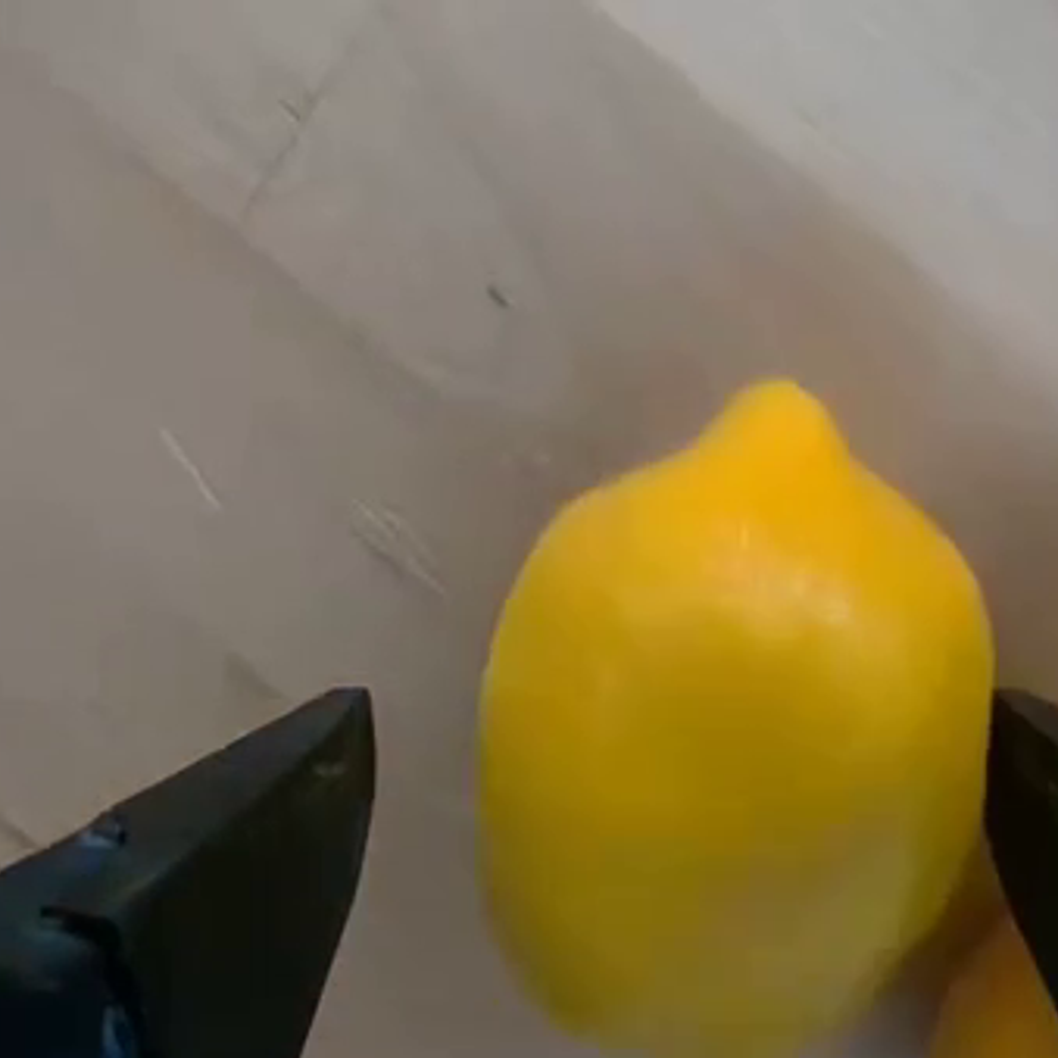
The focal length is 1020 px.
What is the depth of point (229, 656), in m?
0.14
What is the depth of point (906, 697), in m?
0.09
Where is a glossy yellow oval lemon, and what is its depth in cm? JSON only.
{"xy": [744, 734], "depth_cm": 9.0}
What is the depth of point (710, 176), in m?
0.11
